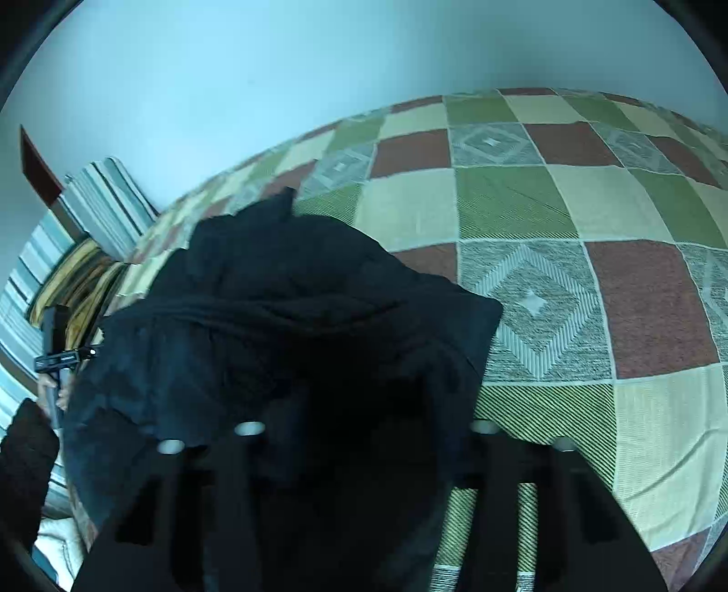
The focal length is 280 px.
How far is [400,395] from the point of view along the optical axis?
12.9 centimetres

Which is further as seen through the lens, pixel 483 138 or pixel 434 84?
pixel 434 84

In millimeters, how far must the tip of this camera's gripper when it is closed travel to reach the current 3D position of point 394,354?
19

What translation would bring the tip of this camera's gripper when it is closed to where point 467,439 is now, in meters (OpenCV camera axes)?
(0.030, 0.005, -0.053)

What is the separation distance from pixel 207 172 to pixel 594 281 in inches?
36.65

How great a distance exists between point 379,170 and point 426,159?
0.056m

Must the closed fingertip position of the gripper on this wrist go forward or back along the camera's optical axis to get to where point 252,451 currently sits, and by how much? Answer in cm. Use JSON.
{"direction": "back", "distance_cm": 5.8}

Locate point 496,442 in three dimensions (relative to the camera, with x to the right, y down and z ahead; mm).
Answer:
(38, 41, 69)

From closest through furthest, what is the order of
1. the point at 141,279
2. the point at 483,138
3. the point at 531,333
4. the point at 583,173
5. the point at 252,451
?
the point at 252,451, the point at 531,333, the point at 583,173, the point at 483,138, the point at 141,279

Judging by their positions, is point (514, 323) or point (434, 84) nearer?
point (514, 323)

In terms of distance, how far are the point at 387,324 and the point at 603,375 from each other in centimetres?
13.3

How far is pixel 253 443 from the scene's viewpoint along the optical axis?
73mm

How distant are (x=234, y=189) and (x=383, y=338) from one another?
1.687 ft

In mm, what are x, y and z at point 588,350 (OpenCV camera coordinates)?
(131, 27, 128)

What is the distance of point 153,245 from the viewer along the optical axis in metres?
0.623

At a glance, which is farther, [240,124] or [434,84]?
[240,124]

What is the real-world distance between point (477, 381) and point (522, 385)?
2.8 cm

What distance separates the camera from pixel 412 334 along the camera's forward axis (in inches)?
5.53

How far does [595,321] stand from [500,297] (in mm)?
69

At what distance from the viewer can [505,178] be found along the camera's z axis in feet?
0.735

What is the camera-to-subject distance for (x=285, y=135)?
551mm

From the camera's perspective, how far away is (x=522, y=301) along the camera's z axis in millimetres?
163

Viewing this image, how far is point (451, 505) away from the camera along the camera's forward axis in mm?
118

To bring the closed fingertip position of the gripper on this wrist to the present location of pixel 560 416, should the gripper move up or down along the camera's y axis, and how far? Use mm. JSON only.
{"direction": "down", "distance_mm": 25}

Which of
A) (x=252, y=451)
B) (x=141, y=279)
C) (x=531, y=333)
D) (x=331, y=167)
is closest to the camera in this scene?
(x=252, y=451)

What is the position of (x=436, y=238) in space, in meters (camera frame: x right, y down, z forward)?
(0.055, -0.054, 0.218)

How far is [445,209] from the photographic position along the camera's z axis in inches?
9.13
